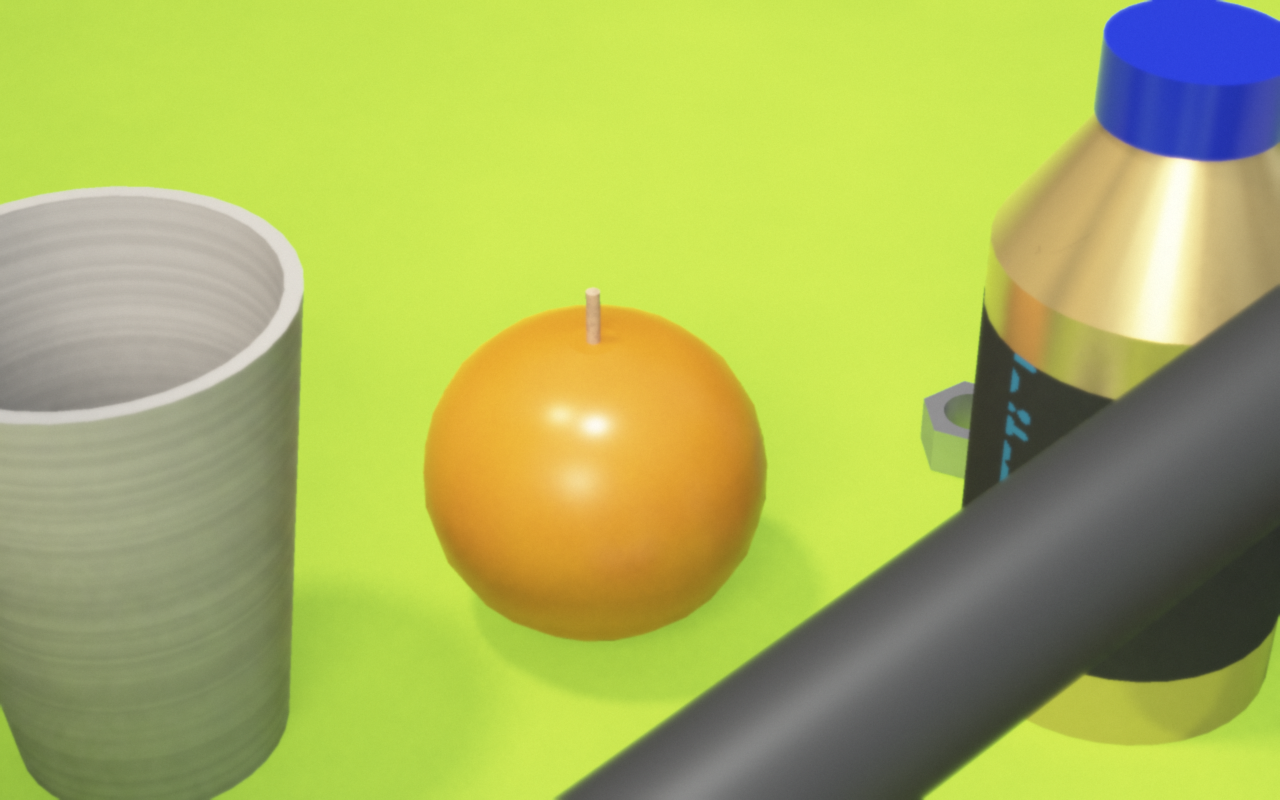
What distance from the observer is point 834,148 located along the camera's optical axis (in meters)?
0.571

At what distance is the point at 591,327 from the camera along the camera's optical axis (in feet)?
1.290

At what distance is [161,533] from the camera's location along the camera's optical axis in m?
0.342

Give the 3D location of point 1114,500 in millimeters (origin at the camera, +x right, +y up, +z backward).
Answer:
(50, -11, -237)

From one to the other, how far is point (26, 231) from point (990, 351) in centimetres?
16.1

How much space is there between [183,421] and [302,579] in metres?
0.107

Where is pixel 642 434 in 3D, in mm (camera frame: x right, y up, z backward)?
(0, -6, -384)

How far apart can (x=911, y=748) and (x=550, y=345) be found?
0.183 metres

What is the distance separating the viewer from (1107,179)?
35.2cm

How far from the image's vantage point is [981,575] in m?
0.231

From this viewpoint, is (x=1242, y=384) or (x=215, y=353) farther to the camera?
(x=215, y=353)

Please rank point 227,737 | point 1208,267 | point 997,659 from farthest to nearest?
1. point 227,737
2. point 1208,267
3. point 997,659

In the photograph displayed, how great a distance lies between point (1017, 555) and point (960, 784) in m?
0.165

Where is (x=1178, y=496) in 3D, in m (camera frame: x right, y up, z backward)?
(0.057, -0.010, -0.239)

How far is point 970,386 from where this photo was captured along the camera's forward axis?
46.7 centimetres

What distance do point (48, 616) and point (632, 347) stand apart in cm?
11.0

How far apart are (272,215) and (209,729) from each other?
197 mm

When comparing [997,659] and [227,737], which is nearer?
[997,659]

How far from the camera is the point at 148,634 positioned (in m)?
0.354

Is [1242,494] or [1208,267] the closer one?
[1242,494]

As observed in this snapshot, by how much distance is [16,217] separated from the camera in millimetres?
372

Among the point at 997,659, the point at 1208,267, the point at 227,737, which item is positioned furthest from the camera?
the point at 227,737

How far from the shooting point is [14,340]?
1.246 feet
